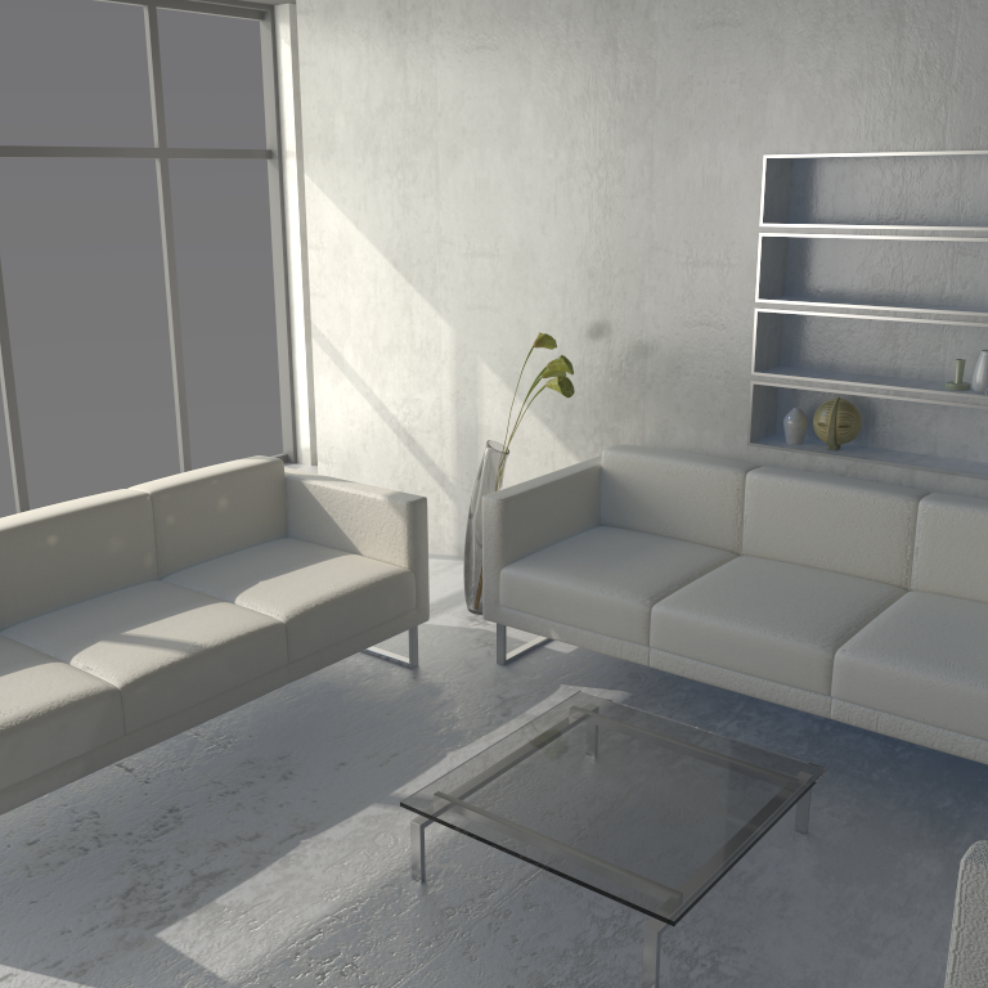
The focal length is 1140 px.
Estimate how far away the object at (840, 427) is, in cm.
391.9
